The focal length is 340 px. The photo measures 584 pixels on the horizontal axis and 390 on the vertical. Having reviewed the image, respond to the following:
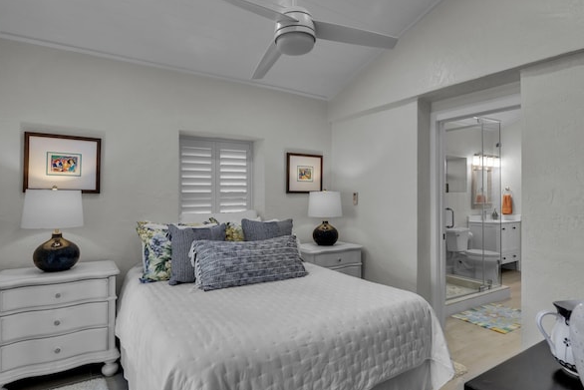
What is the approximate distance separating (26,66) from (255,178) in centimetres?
218

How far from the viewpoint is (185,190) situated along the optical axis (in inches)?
135

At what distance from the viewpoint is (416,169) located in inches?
126

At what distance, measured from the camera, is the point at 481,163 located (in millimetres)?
5026

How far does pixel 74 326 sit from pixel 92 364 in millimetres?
496

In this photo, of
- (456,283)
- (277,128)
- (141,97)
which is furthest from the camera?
(456,283)

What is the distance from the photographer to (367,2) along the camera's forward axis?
8.89 feet

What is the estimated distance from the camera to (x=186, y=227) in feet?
8.58

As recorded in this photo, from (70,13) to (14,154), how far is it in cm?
111

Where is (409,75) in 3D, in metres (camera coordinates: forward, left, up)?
(3.15, -1.08, 1.10)

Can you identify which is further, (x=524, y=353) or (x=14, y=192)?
(x=14, y=192)

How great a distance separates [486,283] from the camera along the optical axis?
4485 millimetres

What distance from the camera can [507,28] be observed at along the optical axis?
2.42 m

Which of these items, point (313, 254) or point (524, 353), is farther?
point (313, 254)

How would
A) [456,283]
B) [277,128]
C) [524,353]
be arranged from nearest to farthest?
[524,353]
[277,128]
[456,283]

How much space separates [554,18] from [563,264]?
1.57m

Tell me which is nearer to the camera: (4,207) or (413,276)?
(4,207)

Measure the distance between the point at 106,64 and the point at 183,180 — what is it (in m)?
1.20

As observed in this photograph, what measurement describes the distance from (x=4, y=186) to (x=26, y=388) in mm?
1427

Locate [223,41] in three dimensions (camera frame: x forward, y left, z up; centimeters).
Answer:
(295, 59, 133)

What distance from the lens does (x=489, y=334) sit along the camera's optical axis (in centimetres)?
328

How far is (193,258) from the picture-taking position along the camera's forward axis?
7.84 ft

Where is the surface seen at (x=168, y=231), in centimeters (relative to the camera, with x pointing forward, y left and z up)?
(259, 94, -28)
